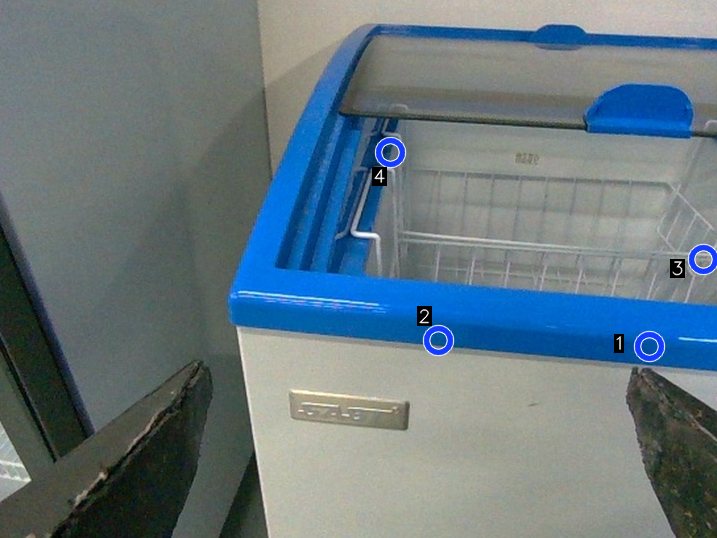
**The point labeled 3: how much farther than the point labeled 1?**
Approx. 0.309 m

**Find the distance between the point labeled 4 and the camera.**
Approx. 0.551 m

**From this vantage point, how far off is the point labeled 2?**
Approx. 0.273 m

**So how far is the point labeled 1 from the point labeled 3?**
Approx. 0.391 m

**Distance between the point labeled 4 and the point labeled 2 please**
Approx. 0.321 m

